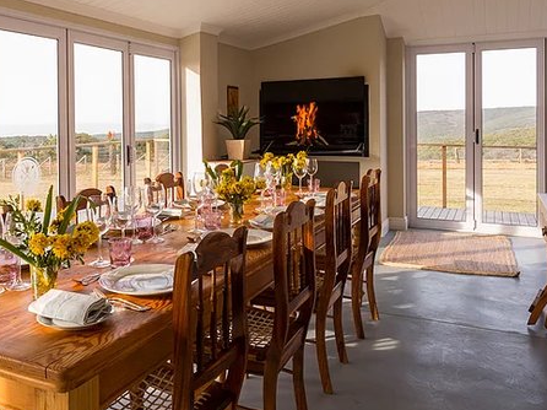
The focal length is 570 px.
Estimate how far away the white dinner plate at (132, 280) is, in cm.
192.6
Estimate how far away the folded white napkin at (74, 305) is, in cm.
157.2
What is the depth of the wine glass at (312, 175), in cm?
415.6
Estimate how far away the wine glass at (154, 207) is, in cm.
305.0
